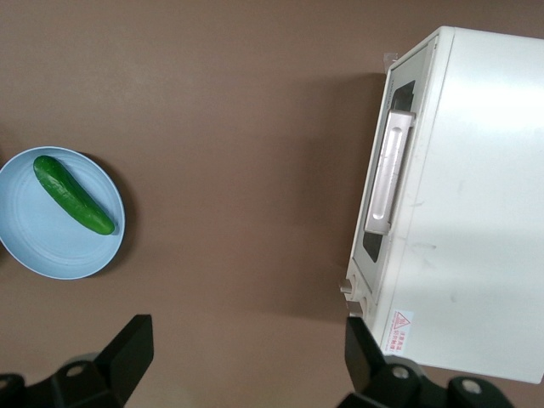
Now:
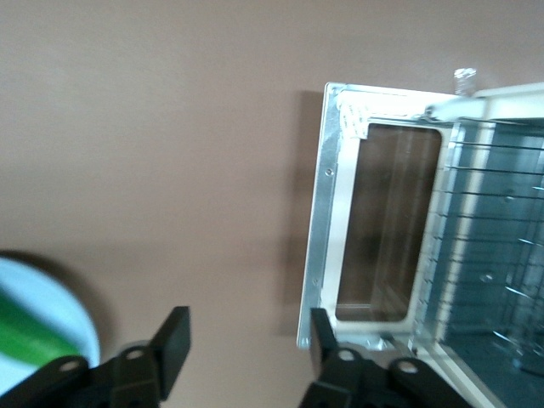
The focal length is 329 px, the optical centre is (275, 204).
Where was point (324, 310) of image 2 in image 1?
on the gripper
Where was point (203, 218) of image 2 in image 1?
[202, 145]
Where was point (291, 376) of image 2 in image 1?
[255, 274]
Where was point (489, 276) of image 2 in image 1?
hidden
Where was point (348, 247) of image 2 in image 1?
[302, 178]
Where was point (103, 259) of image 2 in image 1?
[137, 166]
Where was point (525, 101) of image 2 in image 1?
[403, 67]
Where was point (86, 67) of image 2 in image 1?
[141, 42]
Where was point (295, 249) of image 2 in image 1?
[263, 174]
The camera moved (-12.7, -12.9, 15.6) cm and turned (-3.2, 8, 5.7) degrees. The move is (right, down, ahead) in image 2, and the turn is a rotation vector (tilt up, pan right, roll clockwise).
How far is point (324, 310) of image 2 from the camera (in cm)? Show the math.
Same point in image 1: it moves with the camera, so can't triangulate
Estimated depth ≈ 13.6 cm
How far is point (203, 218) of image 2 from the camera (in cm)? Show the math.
Same point in image 1: (202, 145)
Lens distortion: small
With the camera's turn undone = (202, 145) rotated by (3.2, -8, -5.7) degrees = (144, 133)
Disparity in y = 133 - 218 = -85 px
Pixels from centre = 133 - 204 = -71 px
Depth = (focal length × move down - pixels from centre × move ahead) / disparity = (329 × (-12.9) - (-71) × 15.6) / (-85) = (-4244.1 - (-1107.6)) / (-85) = -3136.5 / (-85) = 36.9 cm
